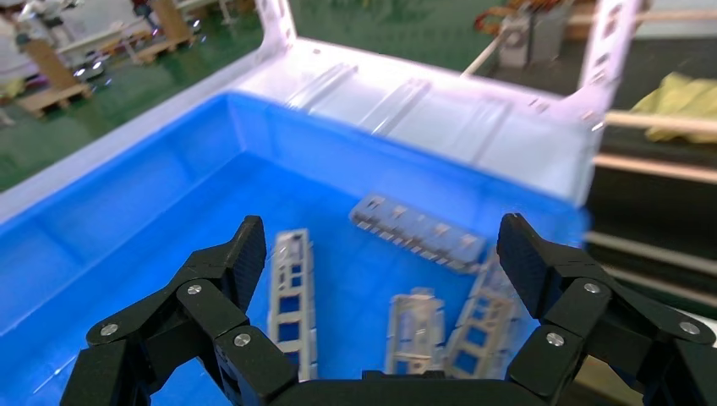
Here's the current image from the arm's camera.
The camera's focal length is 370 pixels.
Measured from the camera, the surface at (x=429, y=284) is 29.4cm away.
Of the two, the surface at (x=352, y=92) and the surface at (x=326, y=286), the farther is the surface at (x=352, y=92).
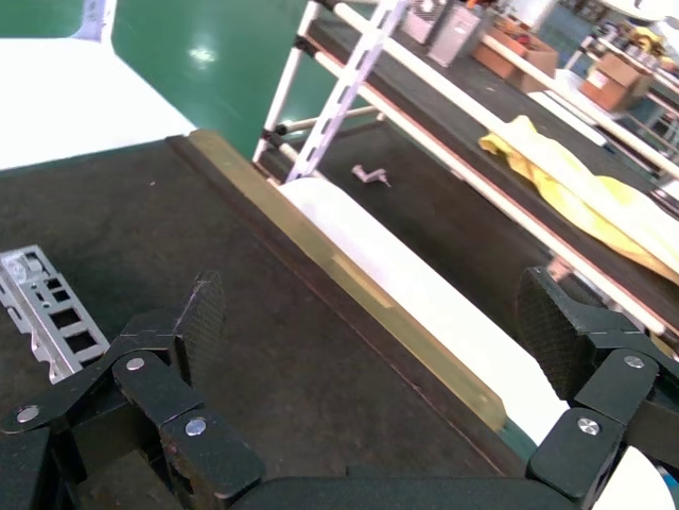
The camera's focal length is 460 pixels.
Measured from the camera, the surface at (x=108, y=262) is 35.6cm away.
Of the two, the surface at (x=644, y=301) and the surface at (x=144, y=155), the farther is the surface at (x=644, y=301).
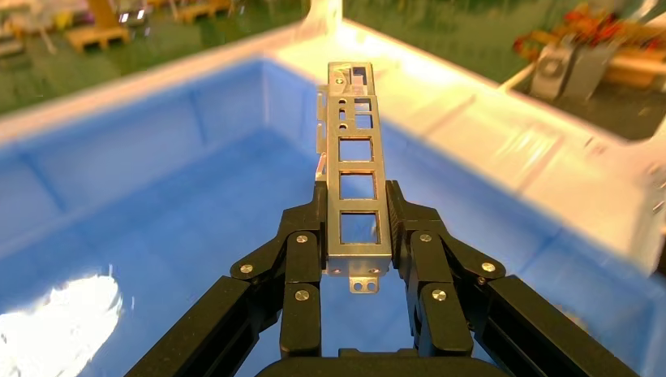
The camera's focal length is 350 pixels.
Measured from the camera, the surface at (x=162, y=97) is 27.6cm away.
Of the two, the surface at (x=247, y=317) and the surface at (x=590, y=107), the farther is the surface at (x=590, y=107).
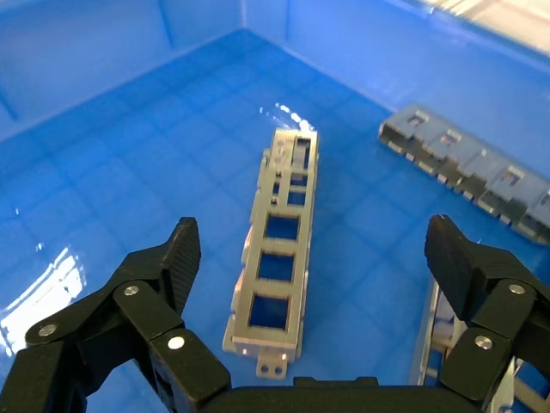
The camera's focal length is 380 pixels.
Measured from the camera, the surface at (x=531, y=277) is 11.0cm away.
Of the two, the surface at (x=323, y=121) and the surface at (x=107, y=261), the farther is the surface at (x=323, y=121).
